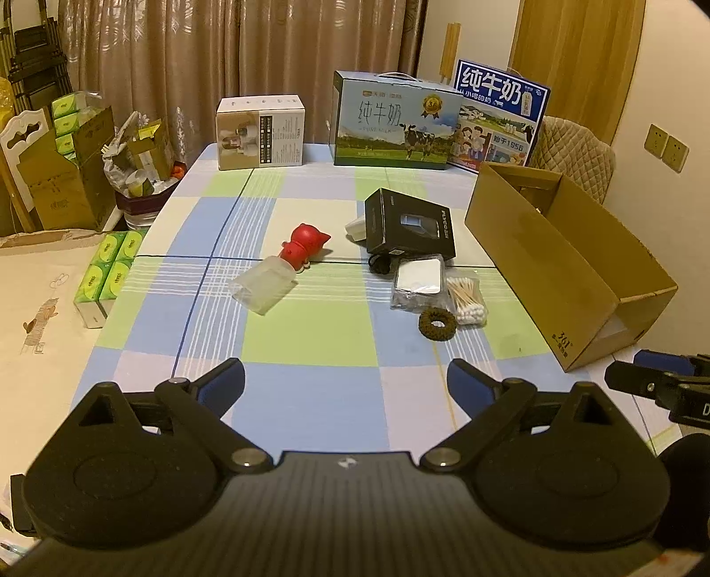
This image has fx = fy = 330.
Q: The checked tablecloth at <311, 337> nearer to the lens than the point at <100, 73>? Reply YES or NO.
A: YES
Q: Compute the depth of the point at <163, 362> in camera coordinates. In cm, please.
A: 31.4 cm, roughly.
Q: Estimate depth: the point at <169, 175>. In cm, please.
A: The depth is 103.4 cm.
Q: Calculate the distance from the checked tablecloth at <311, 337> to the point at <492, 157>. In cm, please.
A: It comes to 64.4 cm.
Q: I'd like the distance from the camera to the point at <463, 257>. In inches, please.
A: Looks like 19.9 in.
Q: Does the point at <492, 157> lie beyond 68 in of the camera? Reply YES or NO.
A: NO
